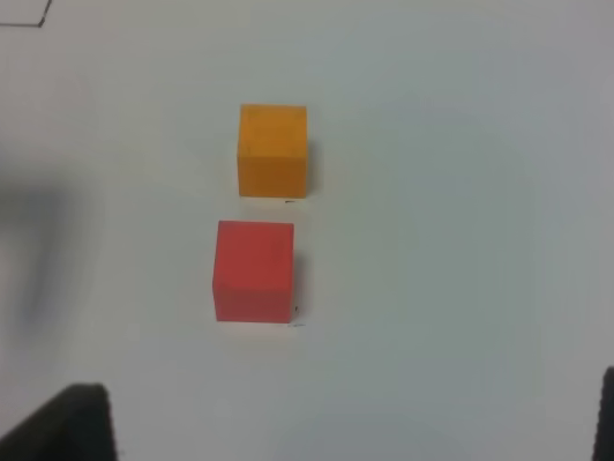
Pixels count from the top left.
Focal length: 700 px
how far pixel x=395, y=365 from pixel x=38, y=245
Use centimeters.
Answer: roughly 21.5 cm
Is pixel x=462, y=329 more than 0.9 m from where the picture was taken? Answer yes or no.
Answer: no
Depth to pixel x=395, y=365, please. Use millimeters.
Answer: Approximately 380 mm.
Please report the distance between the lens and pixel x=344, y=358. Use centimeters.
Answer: Roughly 38.1 cm from the viewpoint.
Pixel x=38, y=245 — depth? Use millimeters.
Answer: 413 mm.
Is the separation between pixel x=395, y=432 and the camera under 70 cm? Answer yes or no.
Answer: yes
